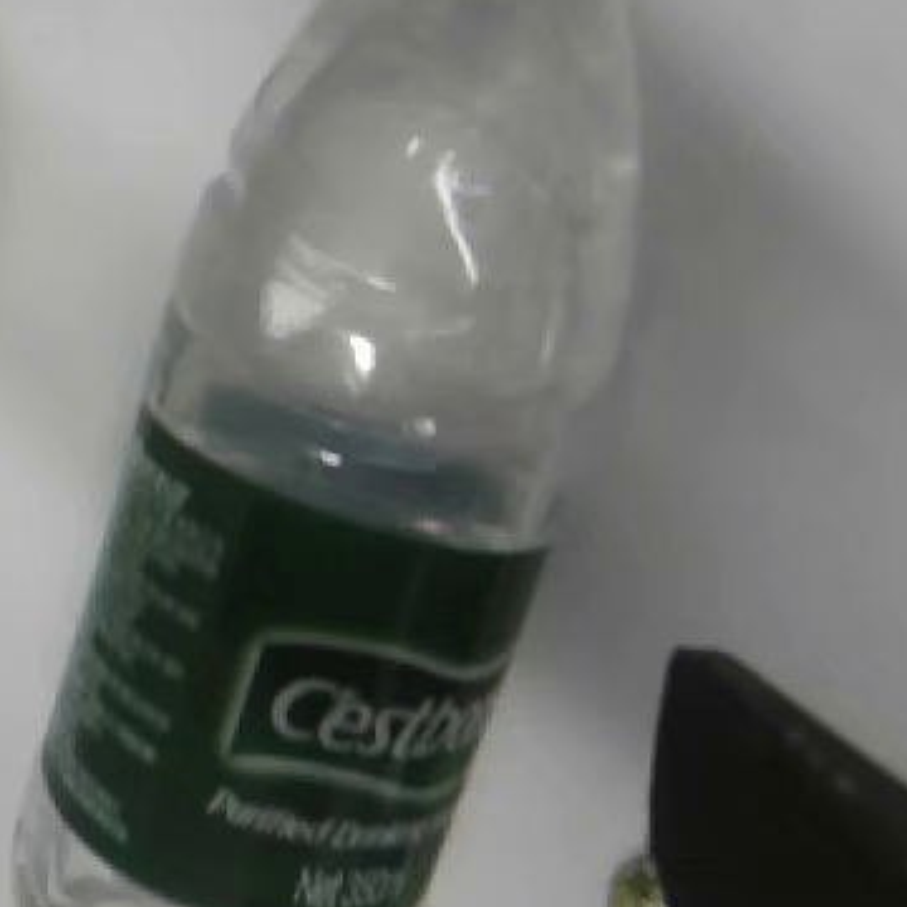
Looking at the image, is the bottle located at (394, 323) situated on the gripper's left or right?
Right.
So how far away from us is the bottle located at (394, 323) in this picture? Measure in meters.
0.169 m.
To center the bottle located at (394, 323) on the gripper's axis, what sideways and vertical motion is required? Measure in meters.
0.014 m right, 0.023 m up.
